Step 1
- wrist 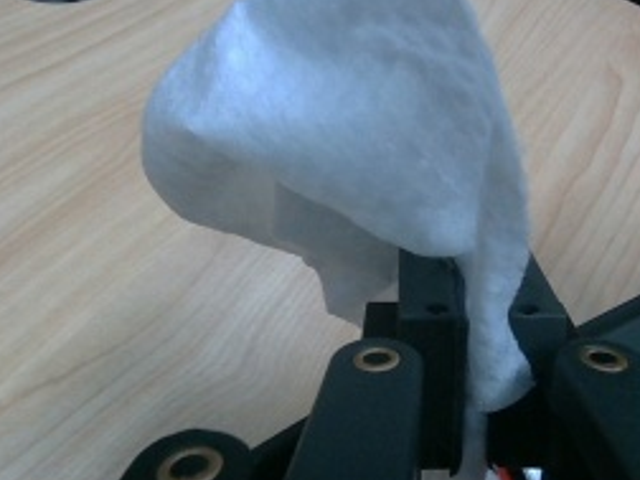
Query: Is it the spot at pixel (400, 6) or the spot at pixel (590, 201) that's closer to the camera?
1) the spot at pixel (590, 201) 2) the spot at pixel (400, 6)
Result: 2) the spot at pixel (400, 6)
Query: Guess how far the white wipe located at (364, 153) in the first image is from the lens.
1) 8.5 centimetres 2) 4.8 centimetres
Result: 1) 8.5 centimetres
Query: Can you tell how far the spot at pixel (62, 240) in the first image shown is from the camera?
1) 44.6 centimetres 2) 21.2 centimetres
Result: 2) 21.2 centimetres
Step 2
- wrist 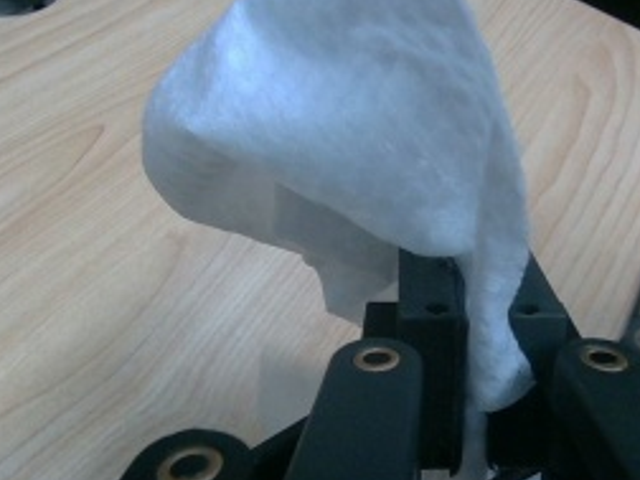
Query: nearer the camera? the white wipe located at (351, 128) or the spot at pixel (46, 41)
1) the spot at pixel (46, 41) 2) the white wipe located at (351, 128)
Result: 2) the white wipe located at (351, 128)
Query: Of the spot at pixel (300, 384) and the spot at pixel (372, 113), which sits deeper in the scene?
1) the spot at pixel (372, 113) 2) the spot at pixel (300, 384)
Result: 2) the spot at pixel (300, 384)
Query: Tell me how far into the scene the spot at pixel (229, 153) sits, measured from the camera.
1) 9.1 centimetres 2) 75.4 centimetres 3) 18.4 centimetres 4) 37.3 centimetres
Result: 1) 9.1 centimetres
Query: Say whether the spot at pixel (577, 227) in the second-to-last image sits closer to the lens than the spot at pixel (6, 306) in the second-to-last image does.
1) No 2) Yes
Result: 1) No
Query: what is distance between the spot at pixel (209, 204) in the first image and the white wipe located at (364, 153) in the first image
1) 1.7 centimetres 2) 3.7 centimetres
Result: 2) 3.7 centimetres
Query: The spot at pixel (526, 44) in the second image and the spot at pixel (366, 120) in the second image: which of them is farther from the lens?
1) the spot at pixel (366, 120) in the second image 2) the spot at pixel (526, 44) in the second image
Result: 2) the spot at pixel (526, 44) in the second image
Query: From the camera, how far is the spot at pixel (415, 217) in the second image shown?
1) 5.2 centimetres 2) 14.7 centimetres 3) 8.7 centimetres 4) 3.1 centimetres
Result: 3) 8.7 centimetres
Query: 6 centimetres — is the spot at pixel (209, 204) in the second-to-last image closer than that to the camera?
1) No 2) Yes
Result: 1) No
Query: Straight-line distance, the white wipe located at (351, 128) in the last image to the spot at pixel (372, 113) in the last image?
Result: 0.4 centimetres
